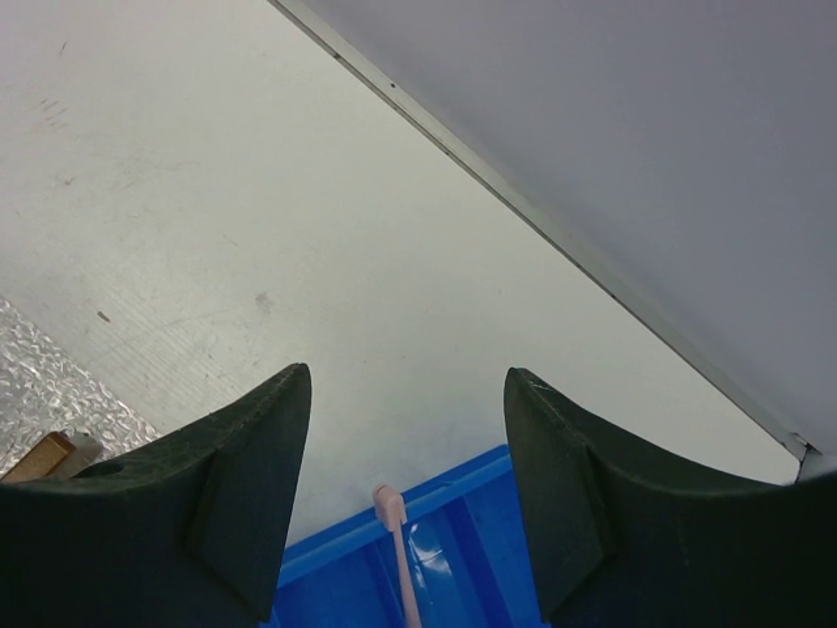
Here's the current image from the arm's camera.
Query: Right or left: which way to slide the gripper toward the point located at (396, 537)?
Result: Left.
Query: Ignoring left-right and up-down, how far ahead of the fingers along the gripper's axis is the point located at (396, 537)?
Result: Around 3.4 centimeters.
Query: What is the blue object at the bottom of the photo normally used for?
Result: It is normally used for holding or storing items.
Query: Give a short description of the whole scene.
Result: A gripper with two dark fingers is above a pale, lightly marked surface. Between the fingers there is part of a blue bin with a thin pink object over its rim. At the left edge are a shiny, crinkled patch and a small brown object, and a plain grey panel fills the upper right.
Query: how far are the fingertips from the blue bin located at (478, 530)?
Result: Around 34.1 centimeters.
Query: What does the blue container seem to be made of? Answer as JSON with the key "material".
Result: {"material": "plastic"}
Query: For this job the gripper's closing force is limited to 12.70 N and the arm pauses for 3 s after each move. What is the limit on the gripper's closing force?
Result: 12.70 N
